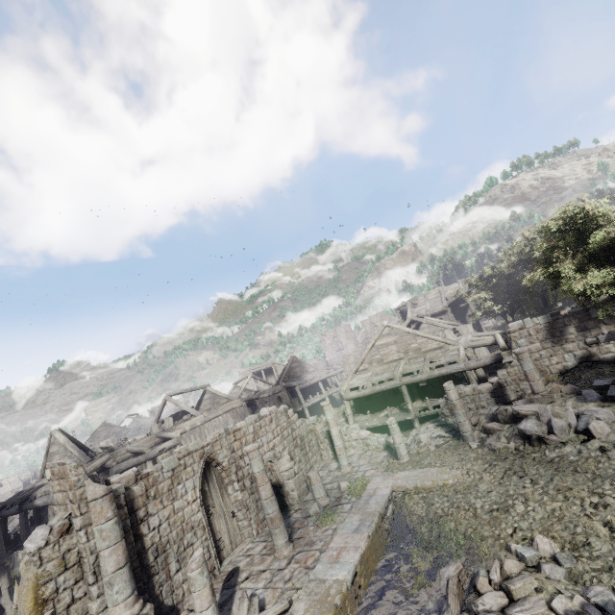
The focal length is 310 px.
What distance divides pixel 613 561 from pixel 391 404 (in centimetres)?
1650

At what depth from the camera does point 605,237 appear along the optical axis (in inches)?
519

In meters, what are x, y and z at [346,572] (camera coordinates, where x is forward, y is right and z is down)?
(8.88, 1.12, 7.64)

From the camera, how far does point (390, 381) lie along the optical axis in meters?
21.4

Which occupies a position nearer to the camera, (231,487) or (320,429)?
(231,487)

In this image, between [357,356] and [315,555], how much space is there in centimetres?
4512

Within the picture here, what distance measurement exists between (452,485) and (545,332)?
30.4 feet

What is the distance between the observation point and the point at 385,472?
15.8 metres

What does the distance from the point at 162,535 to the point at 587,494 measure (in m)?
13.2

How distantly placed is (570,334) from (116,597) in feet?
67.0

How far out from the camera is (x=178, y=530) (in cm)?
1097

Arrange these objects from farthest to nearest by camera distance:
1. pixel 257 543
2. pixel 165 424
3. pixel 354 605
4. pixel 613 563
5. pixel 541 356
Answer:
pixel 165 424 > pixel 541 356 > pixel 257 543 > pixel 354 605 > pixel 613 563

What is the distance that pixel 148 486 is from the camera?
10672 mm

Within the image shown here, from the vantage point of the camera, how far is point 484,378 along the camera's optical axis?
20.3m

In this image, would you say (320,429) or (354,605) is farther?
(320,429)

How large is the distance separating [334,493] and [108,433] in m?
64.4

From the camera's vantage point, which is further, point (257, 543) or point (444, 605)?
point (257, 543)

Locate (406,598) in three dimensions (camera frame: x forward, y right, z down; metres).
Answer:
(8.08, 2.61, 7.64)

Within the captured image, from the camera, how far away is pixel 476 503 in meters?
10.5

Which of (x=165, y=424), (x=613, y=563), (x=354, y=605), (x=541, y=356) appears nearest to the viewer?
(x=613, y=563)

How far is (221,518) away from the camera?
12.9 meters

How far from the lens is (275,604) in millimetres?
8297

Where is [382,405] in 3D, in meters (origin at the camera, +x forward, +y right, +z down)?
(23.61, 5.79, 7.56)
